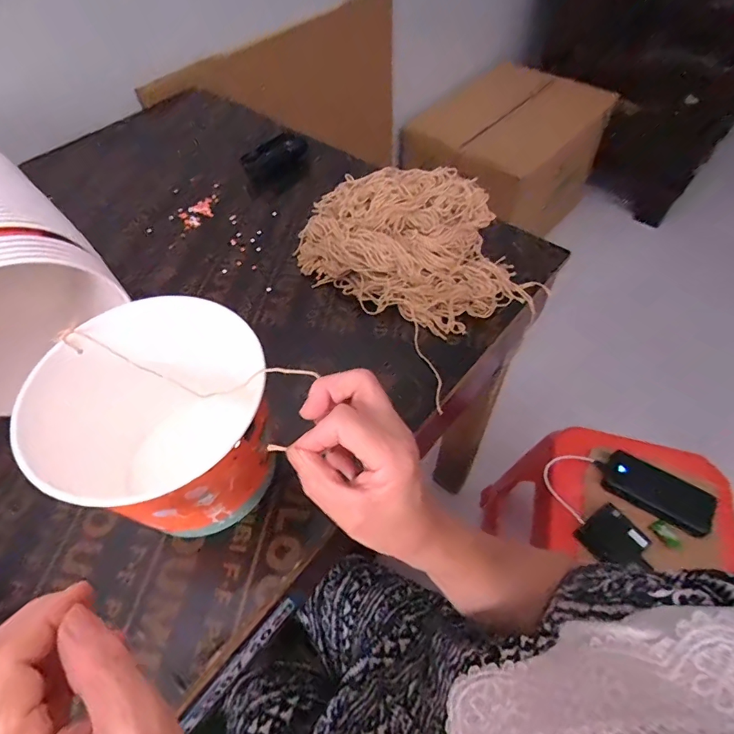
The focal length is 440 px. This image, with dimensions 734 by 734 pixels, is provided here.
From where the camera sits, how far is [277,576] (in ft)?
1.166

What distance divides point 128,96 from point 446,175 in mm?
725

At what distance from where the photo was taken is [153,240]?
0.614m

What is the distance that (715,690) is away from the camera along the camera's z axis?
198mm

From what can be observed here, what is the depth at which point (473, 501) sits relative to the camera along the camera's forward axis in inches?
55.73

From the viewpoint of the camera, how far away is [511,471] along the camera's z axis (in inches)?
39.73

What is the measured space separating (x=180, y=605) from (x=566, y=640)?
0.921 ft

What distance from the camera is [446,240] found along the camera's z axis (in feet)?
1.708

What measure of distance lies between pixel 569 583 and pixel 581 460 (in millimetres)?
466

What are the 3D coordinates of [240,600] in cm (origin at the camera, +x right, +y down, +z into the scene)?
(-10.0, 18.5, 34.9)

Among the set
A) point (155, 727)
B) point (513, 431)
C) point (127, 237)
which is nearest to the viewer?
point (155, 727)

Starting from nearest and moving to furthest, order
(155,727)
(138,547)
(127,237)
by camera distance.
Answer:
(155,727), (138,547), (127,237)

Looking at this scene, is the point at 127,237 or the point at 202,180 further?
the point at 202,180

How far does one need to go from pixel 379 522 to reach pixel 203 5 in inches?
36.71

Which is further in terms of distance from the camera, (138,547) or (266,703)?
(266,703)

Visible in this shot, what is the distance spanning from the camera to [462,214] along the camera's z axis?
0.541 m

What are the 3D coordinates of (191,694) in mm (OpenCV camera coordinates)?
(-125, 233, 313)

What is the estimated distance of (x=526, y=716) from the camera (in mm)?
245

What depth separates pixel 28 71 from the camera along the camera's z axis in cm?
76.5

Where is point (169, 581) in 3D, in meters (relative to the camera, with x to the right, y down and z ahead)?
(-0.158, 0.172, 0.354)

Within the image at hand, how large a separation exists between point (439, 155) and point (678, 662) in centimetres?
149.8

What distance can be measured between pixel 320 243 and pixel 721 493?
738 millimetres
